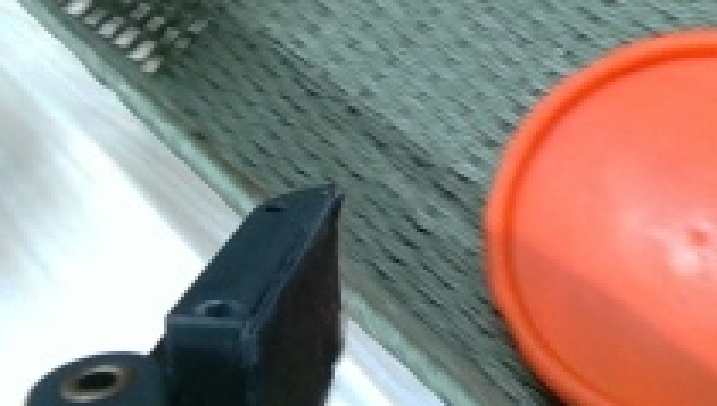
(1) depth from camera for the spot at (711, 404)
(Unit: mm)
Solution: approx. 221mm
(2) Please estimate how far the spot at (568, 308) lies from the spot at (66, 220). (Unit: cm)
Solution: approx. 28.6cm
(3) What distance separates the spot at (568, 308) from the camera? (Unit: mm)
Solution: approx. 253mm
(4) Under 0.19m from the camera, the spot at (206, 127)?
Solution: no
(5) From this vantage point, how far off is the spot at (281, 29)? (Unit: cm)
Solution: approx. 39.6cm
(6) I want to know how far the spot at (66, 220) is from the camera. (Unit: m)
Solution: approx. 0.424m
